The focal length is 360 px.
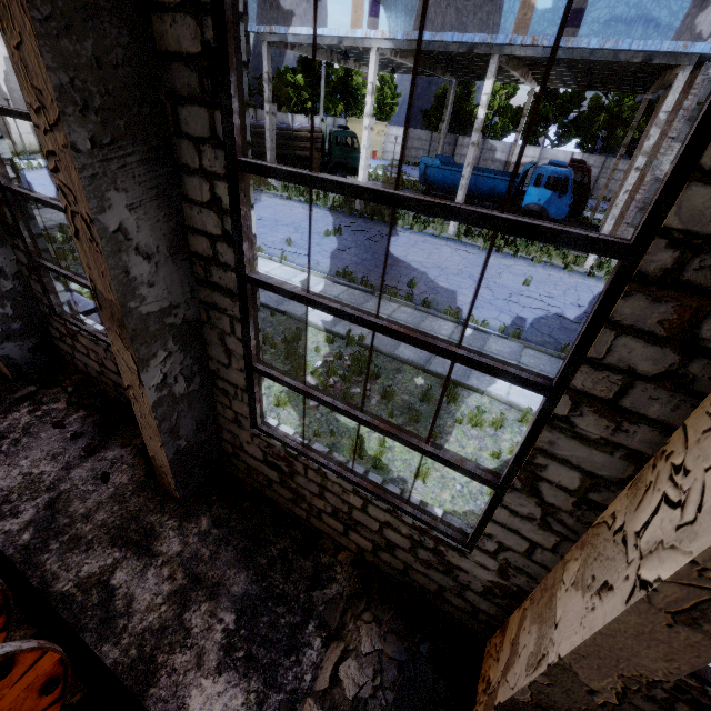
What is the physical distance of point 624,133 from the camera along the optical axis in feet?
120

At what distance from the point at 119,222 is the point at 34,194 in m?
3.13

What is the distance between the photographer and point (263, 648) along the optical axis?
12.6ft

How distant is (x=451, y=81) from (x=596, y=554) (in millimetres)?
34028

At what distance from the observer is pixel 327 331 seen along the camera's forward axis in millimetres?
10008

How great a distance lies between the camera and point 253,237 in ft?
11.2

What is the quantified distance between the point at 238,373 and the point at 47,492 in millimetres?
3451

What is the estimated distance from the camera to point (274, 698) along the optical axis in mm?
3547

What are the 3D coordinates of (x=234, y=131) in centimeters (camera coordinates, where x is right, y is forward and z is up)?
(-91, 270, 170)

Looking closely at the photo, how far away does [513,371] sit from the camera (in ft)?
8.14

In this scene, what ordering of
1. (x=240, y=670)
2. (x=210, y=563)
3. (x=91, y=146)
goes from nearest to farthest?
(x=91, y=146)
(x=240, y=670)
(x=210, y=563)

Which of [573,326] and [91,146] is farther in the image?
[573,326]

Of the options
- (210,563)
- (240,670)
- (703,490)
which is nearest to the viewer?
(703,490)

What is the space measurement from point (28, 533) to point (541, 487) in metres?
5.99

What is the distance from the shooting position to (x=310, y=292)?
125 inches

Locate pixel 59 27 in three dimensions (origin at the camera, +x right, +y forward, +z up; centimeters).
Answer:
(-181, 218, 201)

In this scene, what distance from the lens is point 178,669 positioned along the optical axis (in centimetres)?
370

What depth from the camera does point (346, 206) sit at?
22.4 metres

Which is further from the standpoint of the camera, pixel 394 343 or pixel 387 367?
pixel 394 343

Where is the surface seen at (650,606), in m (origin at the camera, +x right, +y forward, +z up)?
(1.49, 1.79, -1.26)

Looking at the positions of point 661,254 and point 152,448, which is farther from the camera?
point 152,448

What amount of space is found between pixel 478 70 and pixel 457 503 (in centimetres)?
2854

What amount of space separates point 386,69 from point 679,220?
113ft
